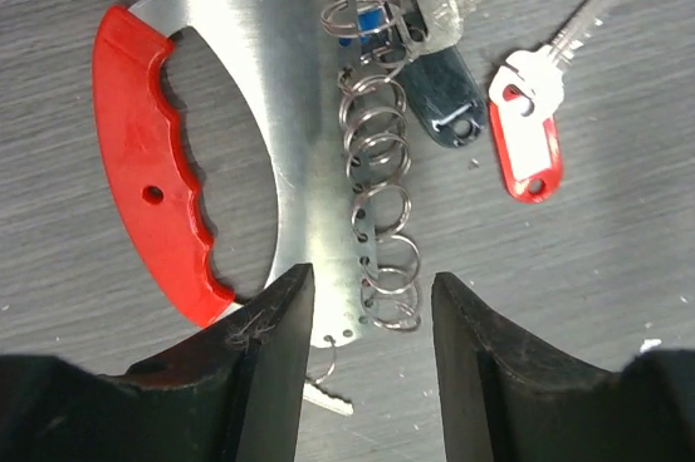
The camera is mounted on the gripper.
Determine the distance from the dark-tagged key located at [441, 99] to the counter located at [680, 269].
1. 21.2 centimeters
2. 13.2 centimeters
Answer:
2.
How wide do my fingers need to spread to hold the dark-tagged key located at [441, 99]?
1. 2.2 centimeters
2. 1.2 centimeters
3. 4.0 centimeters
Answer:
1.
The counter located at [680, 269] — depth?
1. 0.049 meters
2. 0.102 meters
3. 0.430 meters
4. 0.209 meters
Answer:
4.
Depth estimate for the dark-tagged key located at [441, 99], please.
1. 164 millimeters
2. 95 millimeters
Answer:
1.
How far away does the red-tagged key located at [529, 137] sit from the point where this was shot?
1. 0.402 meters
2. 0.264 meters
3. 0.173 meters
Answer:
3.
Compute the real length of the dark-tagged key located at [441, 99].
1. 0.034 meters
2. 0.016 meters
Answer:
1.
